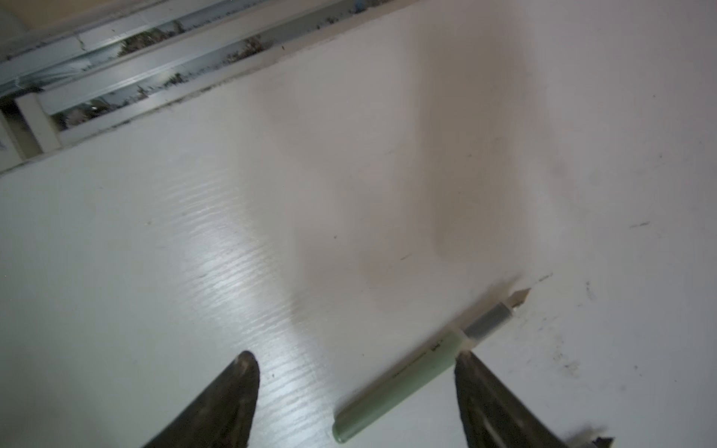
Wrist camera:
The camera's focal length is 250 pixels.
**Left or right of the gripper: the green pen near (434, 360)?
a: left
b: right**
b

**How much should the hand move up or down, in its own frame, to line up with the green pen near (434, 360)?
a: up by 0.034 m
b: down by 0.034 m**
b

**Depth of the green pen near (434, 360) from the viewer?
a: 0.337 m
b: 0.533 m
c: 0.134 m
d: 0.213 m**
c

